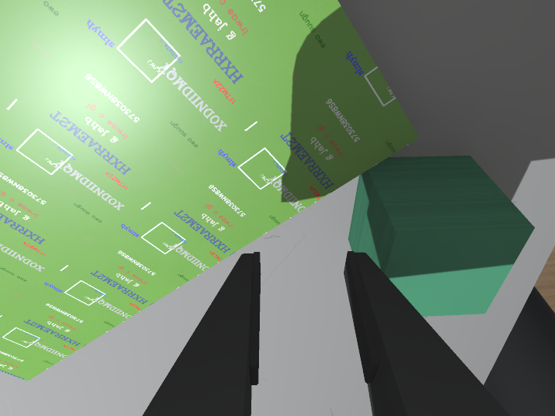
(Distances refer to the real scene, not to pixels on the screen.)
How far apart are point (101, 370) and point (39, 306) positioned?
0.076 meters

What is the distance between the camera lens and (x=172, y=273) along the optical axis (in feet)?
0.526

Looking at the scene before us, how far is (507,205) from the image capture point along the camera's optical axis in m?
0.119

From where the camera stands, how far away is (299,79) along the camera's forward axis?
0.112 m

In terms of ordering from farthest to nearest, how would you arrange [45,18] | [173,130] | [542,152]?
[542,152] > [173,130] > [45,18]

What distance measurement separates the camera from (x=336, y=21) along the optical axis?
10.3 cm

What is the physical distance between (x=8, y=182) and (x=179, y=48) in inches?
3.03

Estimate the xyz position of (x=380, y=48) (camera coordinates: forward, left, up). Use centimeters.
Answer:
(11.7, -3.2, 5.0)

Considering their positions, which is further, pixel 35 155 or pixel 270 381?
pixel 270 381

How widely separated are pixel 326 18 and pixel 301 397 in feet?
0.789

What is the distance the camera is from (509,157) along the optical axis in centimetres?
14.5

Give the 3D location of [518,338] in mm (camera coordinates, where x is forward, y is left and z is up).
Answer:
(331, -212, -115)

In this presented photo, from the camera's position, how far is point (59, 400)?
9.53 inches

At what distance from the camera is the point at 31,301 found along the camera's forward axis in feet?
0.546

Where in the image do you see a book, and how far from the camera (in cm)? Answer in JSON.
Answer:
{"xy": [164, 149], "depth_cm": 12.4}

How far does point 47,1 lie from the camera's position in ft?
0.314

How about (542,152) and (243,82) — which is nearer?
(243,82)

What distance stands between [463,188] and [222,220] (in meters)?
0.086

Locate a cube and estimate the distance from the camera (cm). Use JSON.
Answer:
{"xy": [438, 231], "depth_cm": 11.0}
